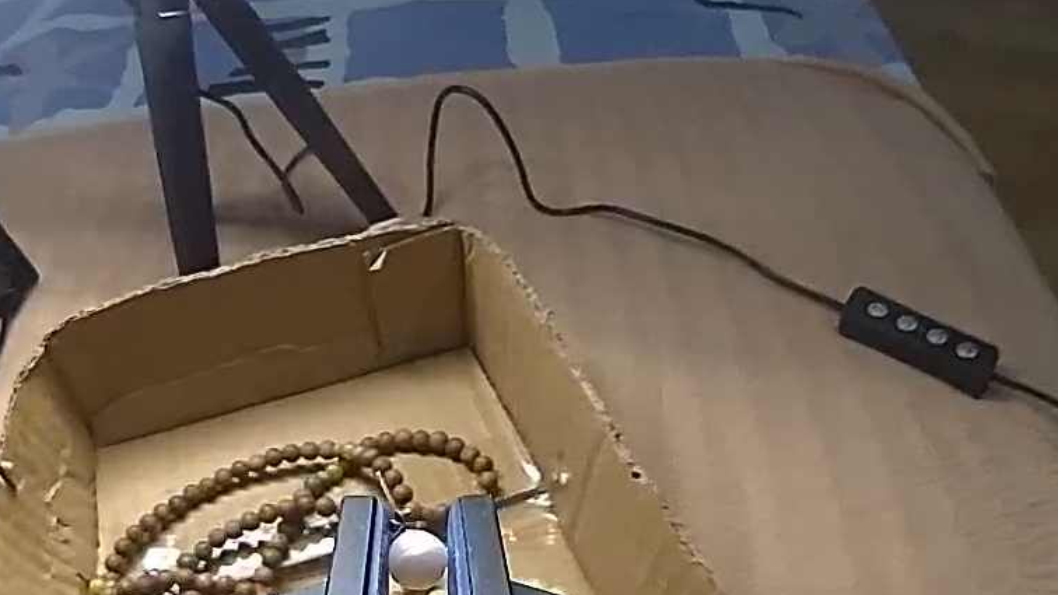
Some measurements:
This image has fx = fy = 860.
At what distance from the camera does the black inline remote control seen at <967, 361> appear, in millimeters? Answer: 285 millimeters.
